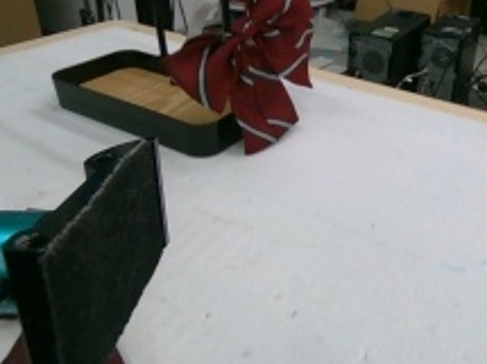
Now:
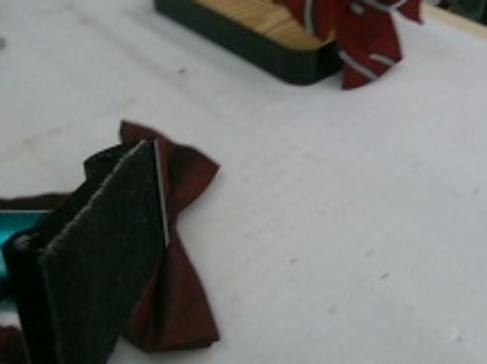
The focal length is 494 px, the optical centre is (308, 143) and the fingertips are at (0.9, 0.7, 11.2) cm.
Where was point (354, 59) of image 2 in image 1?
[252, 126]
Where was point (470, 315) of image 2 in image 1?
[373, 334]
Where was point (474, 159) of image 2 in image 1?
[369, 198]
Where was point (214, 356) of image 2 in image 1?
out of view
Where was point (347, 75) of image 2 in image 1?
[248, 141]
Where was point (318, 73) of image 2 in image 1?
[221, 143]
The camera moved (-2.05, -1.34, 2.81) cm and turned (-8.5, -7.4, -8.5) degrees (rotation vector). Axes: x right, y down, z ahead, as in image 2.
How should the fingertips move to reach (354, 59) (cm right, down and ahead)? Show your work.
In image 1: (252, 126)
Lens distortion: small
With the camera's turn undone = (252, 126) rotated by (8.5, 7.4, 8.5) degrees = (324, 49)
Shift in x = 324 - 354 = -30 px
Pixels from centre = 324 - 308 = 16 px
Depth = (focal length × move right - pixels from centre × move ahead) / shift = (494 × (-2.05) - 16 × 2.81) / (-30) = (-1012.7 - 44.96) / (-30) = -1057.66 / (-30) = 35.3 cm
Right of the camera = (x - centre x) × depth / focal length = (354 - 308) × 35.3 / 494 = 3.3 cm
Down from the camera = (y - centre y) × depth / focal length = (59 - 143) × 35.3 / 494 = -6.0 cm
Offset = (right, down, depth) - fingertips = (3.3, -6.0, 35.3) - (0.9, 0.7, 11.2) = (2.4, -6.7, 24.1) cm
Between the fingers? no
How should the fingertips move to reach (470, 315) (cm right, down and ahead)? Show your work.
In image 1: (373, 334)
Lens distortion: small
With the camera's turn undone = (373, 334) rotated by (8.5, 7.4, 8.5) degrees = (411, 269)
Shift in x = 411 - 470 = -59 px
Pixels from centre = 411 - 308 = 103 px
Depth = (focal length × move right - pixels from centre × move ahead) / shift = (494 × (-2.05) - 103 × 2.81) / (-59) = (-1012.7 - 289.43) / (-59) = -1302.13 / (-59) = 22.1 cm
Right of the camera = (x - centre x) × depth / focal length = (470 - 308) × 22.1 / 494 = 7.2 cm
Down from the camera = (y - centre y) × depth / focal length = (315 - 143) × 22.1 / 494 = 7.7 cm
Offset = (right, down, depth) - fingertips = (7.2, 7.7, 22.1) - (0.9, 0.7, 11.2) = (6.3, 7.0, 10.9) cm
Between the fingers? no
